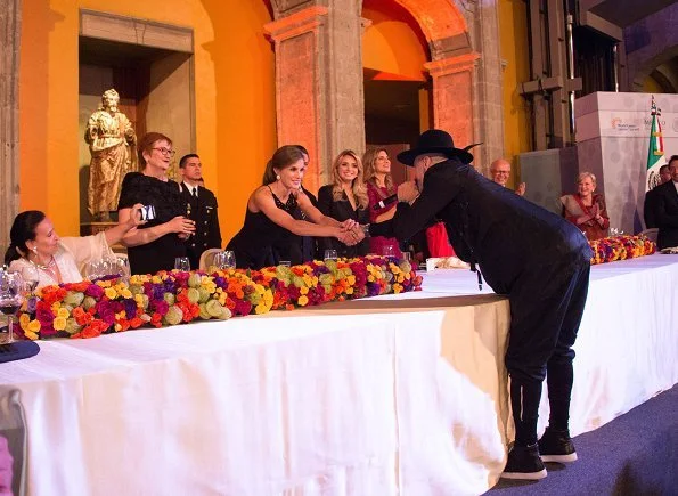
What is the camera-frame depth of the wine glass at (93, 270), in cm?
237.3
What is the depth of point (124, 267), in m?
2.391
